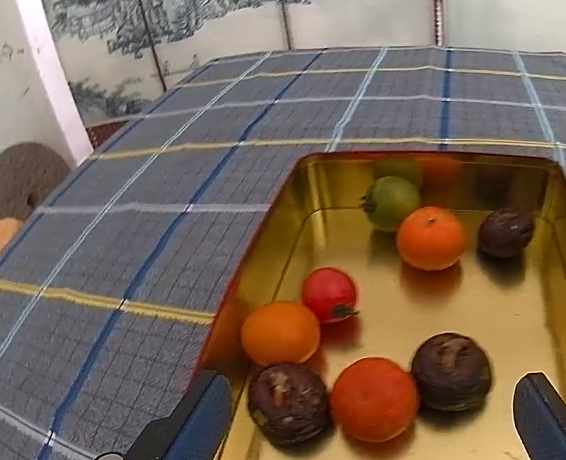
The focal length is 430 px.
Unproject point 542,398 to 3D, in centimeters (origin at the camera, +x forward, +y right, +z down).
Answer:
(8.2, 6.0, 4.0)

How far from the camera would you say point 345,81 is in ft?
1.741

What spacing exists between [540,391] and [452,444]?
0.098m

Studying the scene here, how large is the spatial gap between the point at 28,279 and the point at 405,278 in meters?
0.324

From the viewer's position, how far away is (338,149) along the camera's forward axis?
387 mm

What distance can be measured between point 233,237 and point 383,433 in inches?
7.58

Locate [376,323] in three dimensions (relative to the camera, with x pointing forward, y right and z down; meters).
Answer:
(0.228, 0.051, 0.051)

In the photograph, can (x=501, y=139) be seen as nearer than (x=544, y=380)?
No

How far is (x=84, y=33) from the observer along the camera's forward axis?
54.34 inches

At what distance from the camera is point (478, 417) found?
169 millimetres

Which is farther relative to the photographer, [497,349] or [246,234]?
[246,234]

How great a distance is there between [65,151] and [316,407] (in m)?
1.874

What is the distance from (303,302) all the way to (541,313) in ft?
0.439

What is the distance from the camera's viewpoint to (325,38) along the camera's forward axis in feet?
3.617

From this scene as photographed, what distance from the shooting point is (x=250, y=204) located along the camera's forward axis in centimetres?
34.5

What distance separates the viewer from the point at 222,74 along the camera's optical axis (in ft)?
2.206

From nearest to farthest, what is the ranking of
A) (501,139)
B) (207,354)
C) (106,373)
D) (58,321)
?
(207,354), (106,373), (58,321), (501,139)

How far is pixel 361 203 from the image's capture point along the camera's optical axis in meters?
0.296

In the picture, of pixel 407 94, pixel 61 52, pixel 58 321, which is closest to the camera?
pixel 58 321

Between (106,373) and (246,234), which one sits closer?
(106,373)

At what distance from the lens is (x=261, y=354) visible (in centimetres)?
20.0

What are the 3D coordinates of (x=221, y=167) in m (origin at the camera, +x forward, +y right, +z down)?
(0.408, -0.060, -0.060)

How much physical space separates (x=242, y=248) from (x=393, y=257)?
0.352 ft
